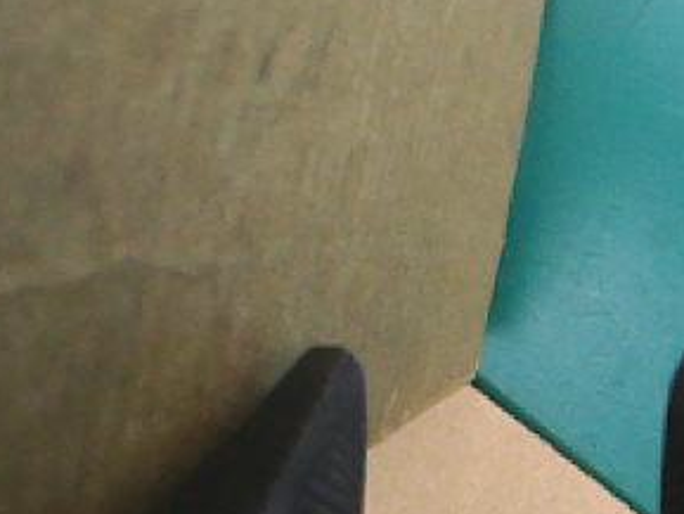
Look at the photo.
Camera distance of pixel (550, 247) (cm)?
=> Maybe 23.4 centimetres.
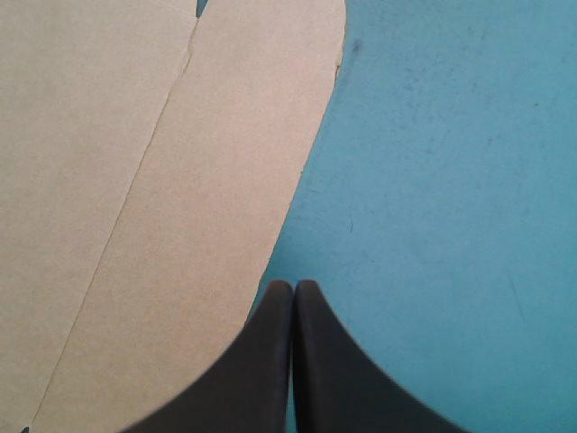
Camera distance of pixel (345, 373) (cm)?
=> Maybe 7.6 centimetres.
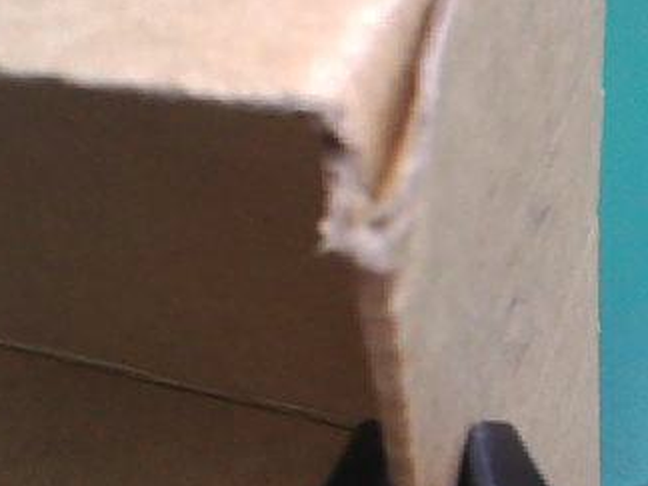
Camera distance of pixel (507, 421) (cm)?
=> Maybe 12.7 centimetres.
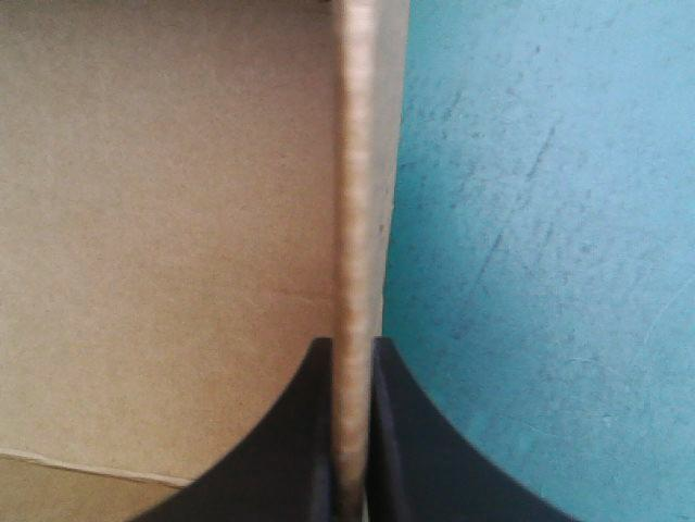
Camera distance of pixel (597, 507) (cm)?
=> Maybe 22.0 centimetres.
